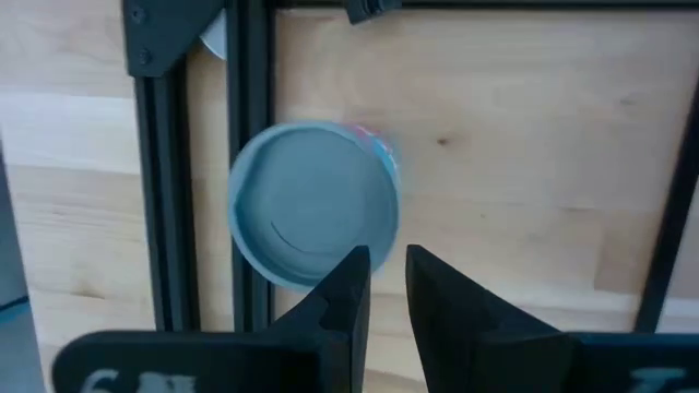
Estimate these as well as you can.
How far back from the lens is the spot at <600, 128>? I need it in millimeters.
186 mm
Find the depth of the spot at <174, 151>. I need it in millimeters.
208 mm
Kindly provide the distance between the spot at <106, 328> and the spot at <203, 301>. I need it in millimeters.
88 mm
Distance from camera to the spot at <553, 269>: does it exceed 400 mm?
No
What distance separates the spot at <106, 328> from the camera? I need it in millimeters.
262 mm
How far does the camera sit from the spot at <446, 297>? I need it in millimeters.
72 mm
depth from camera for the spot at <592, 64>
I need it in millimeters.
179 mm
